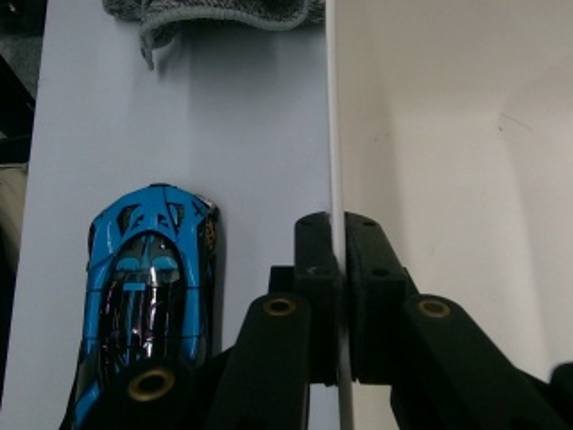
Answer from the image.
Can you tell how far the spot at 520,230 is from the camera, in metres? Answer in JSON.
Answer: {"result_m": 0.216}
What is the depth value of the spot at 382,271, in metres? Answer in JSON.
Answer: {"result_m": 0.080}
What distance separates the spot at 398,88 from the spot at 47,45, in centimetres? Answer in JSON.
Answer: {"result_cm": 24.9}
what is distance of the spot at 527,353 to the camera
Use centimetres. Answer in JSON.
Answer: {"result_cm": 19.7}
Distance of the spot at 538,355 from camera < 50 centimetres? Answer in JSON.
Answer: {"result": true}
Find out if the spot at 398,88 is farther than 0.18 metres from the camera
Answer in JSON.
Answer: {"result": true}
